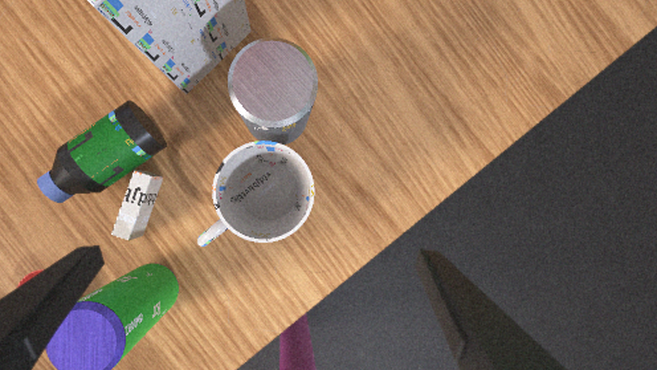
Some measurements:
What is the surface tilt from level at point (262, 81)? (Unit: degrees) About 0°
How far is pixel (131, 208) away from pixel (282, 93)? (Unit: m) About 0.188 meters
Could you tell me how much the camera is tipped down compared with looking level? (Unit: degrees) About 83°
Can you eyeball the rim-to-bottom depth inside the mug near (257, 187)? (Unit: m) About 0.094 meters
